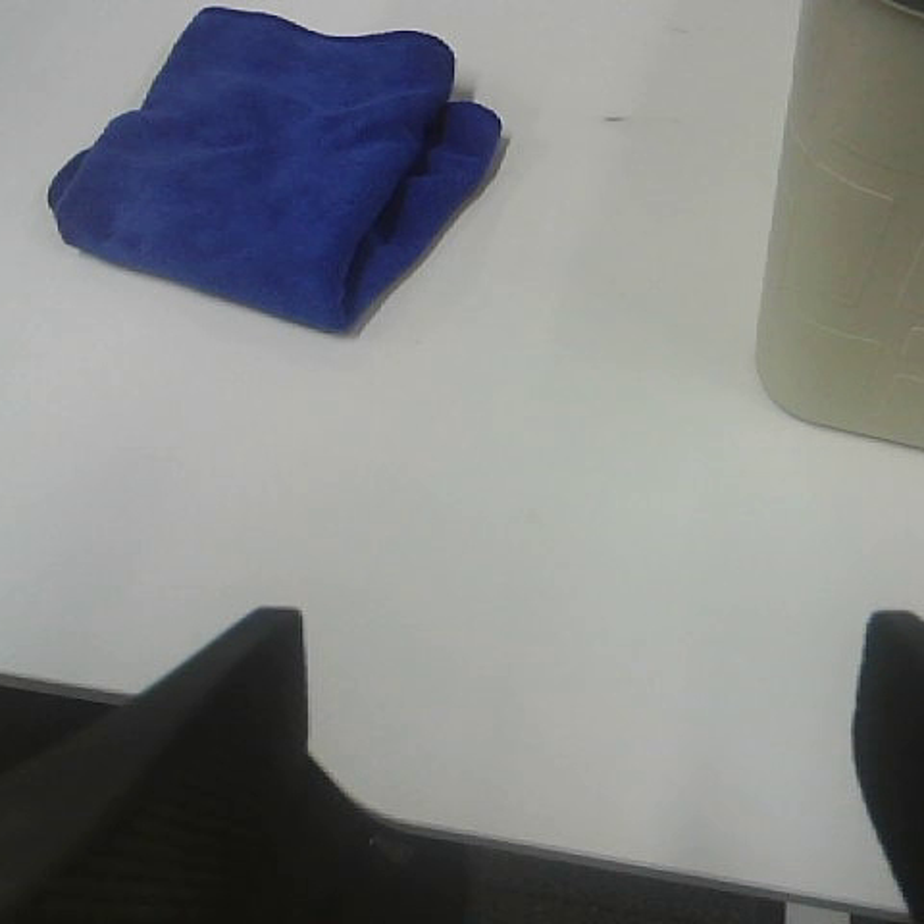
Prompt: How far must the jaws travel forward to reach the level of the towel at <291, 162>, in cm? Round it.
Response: 36 cm.

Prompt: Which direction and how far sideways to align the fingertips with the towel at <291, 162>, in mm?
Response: 128 mm left.

